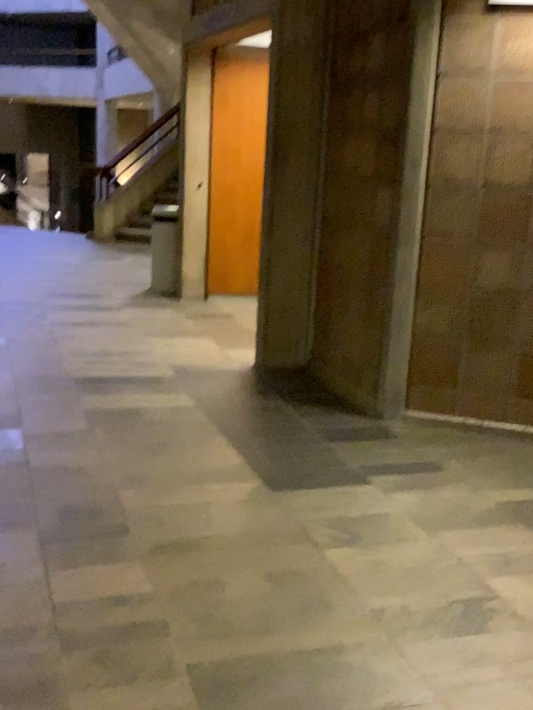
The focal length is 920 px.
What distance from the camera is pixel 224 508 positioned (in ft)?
11.5

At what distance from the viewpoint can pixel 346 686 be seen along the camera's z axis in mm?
2393

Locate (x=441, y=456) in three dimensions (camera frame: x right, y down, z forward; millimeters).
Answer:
(809, 467, 4252)

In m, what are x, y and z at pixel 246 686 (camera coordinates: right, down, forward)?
(-0.05, 0.85, 2.37)

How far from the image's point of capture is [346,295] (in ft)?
16.3

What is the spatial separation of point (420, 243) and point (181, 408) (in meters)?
1.47

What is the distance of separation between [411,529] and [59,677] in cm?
150

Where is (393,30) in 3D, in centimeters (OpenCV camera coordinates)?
(63, -161, 458)

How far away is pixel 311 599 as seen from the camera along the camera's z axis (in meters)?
2.84

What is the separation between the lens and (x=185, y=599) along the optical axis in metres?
2.80

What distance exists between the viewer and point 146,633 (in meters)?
2.59

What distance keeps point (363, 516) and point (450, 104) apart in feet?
6.73

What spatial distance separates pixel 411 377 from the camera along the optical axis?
15.3 feet

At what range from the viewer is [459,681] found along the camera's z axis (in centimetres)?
244

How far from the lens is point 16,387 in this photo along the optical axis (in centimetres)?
497
